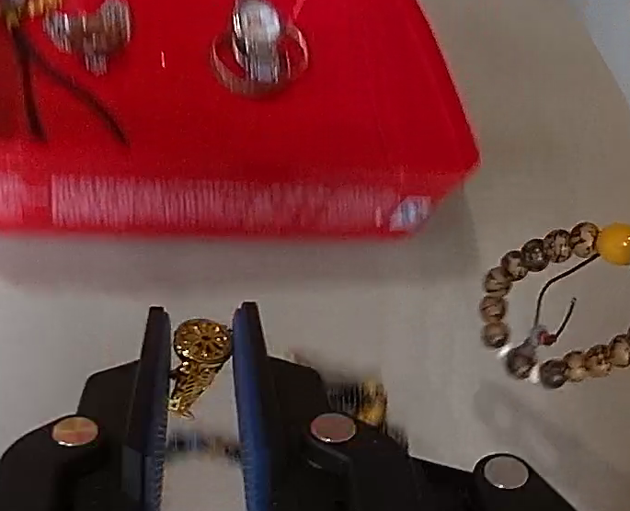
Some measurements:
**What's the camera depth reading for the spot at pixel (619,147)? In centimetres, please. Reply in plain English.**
Relative to the camera, the spot at pixel (619,147) sits at a depth of 47 centimetres.

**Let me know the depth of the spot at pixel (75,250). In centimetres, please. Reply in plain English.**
Measured from the camera, the spot at pixel (75,250) is 23 centimetres away.

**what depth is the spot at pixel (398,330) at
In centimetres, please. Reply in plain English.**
Judging by eye, the spot at pixel (398,330) is 28 centimetres from the camera.

